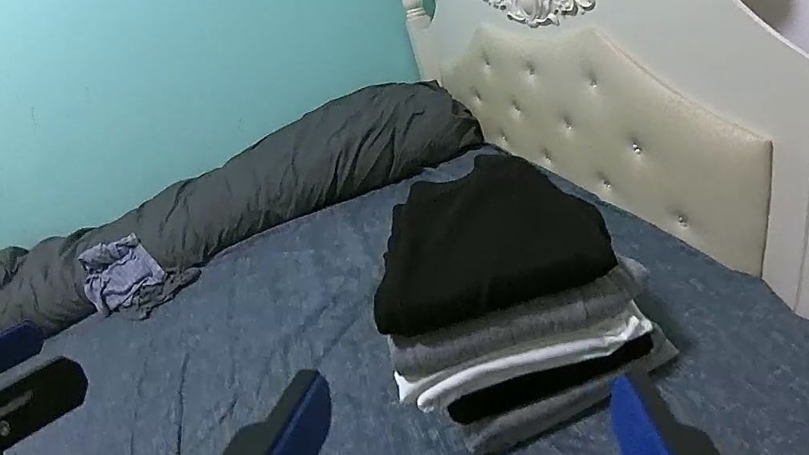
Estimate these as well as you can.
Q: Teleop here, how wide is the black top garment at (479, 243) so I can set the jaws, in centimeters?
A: 21.5 centimeters
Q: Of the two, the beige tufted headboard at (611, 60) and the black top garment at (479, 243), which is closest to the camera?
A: That's the black top garment.
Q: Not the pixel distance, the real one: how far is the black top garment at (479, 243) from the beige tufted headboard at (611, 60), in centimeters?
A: Roughly 44.7 centimeters in a straight line.
